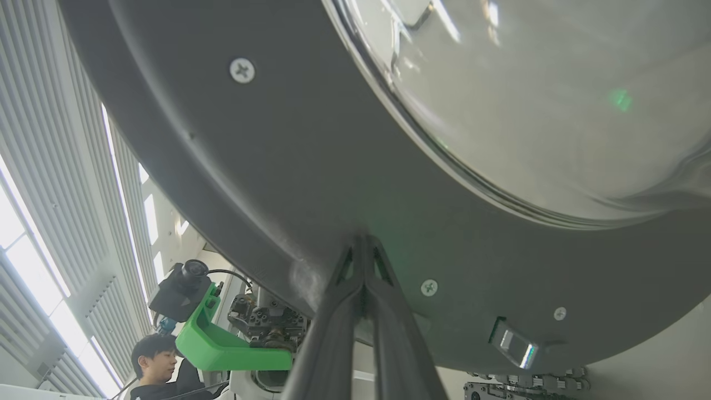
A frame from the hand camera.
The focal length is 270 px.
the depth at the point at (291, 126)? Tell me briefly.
It's 99mm away.
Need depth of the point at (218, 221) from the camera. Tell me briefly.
Its depth is about 98mm.
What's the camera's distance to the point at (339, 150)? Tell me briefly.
I'd estimate 102mm.
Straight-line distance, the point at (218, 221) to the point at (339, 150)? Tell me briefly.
It's about 51mm.
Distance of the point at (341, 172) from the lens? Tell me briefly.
About 104mm.
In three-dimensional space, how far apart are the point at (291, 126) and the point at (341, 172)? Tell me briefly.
Close to 25mm.
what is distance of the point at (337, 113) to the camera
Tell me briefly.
101mm.
